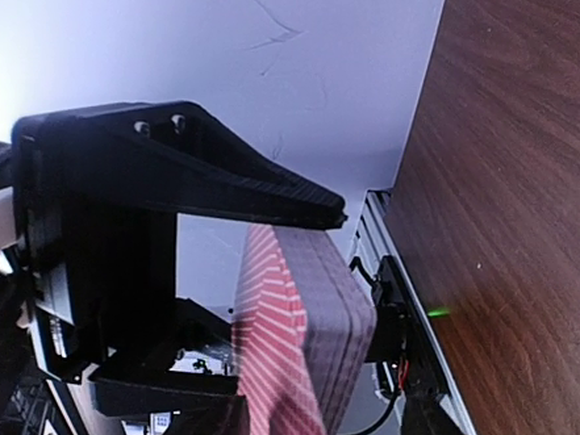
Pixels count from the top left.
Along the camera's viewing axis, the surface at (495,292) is 13 inches out.
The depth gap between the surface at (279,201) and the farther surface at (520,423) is 6 inches.
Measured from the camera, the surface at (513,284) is 12 inches away.
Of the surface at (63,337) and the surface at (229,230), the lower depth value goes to the surface at (63,337).
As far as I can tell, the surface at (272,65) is 20 inches from the camera.
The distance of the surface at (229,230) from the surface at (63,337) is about 19 inches.
